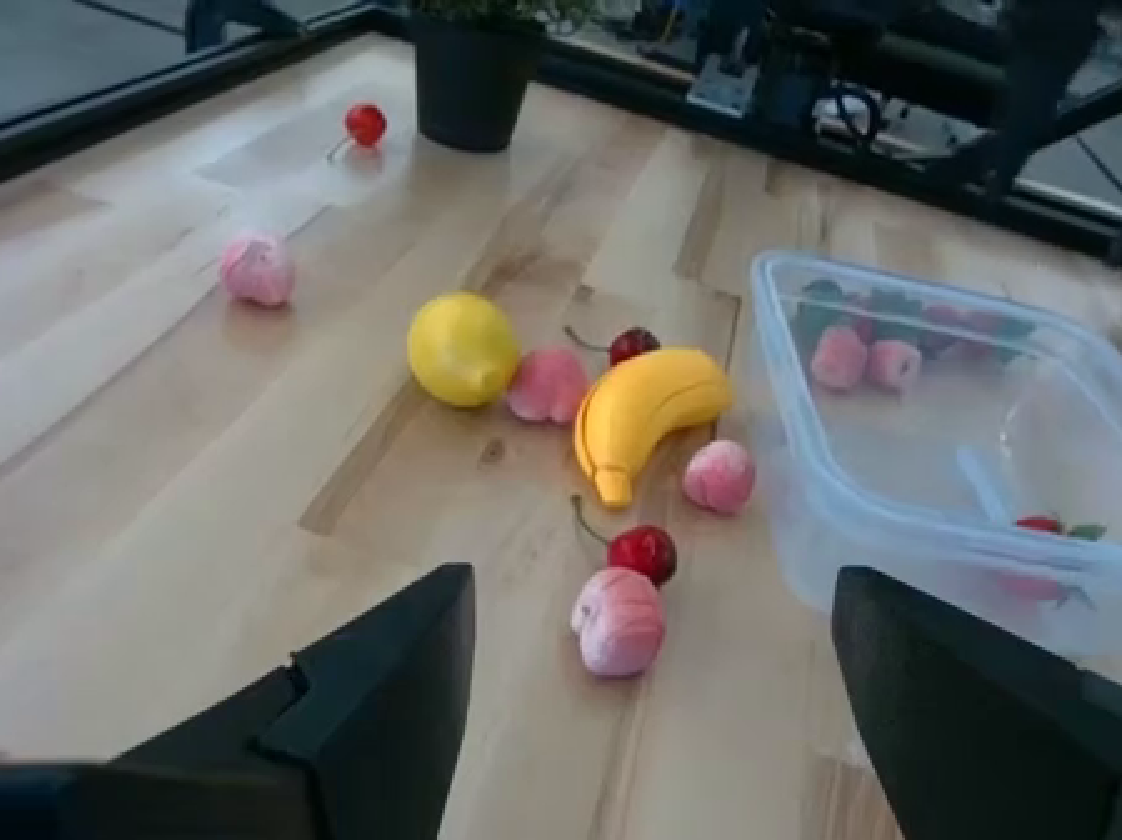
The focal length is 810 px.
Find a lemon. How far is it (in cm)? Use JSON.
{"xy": [463, 351], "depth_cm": 38.1}
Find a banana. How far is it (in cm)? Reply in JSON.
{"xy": [663, 391], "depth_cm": 39.4}
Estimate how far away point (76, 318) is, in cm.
38.8
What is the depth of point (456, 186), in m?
0.577
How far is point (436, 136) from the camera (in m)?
0.655
